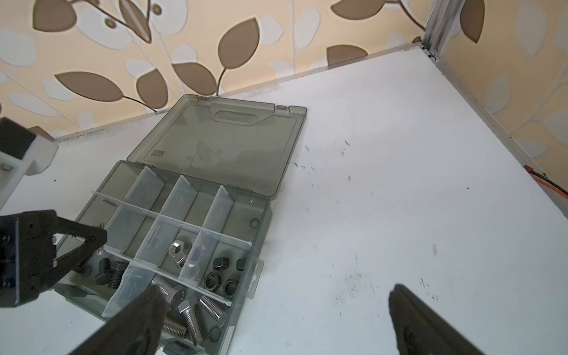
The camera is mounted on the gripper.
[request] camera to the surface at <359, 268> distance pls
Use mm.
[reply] About 311 mm.
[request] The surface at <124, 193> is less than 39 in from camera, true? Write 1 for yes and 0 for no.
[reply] 1
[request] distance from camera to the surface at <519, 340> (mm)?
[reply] About 257 mm.
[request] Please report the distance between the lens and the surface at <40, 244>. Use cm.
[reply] About 18.9 cm.
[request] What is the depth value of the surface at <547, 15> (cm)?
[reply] About 33.2 cm.
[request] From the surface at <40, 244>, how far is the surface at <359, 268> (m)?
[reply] About 0.335 m.
